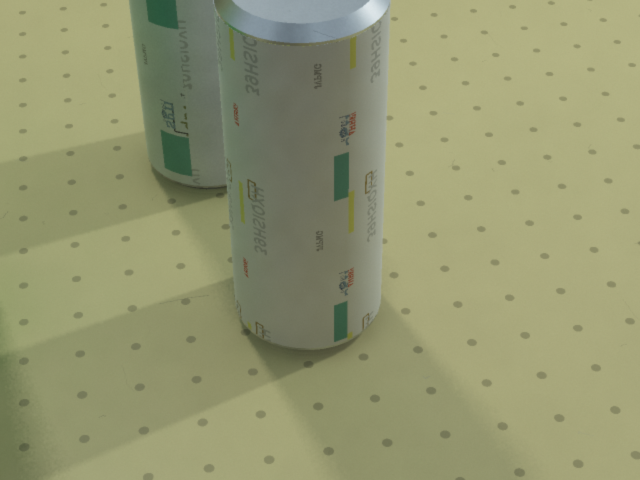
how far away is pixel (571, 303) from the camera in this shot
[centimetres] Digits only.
47.0
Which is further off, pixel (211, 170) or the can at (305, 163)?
pixel (211, 170)
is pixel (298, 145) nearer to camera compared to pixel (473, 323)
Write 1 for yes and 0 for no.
1
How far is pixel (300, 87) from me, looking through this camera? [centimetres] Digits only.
37.5
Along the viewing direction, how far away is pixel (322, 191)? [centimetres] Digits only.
40.1
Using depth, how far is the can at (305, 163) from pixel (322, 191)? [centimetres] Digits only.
1.3
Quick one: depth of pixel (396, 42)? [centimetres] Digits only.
60.2
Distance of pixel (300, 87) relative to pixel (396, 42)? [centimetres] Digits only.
23.6
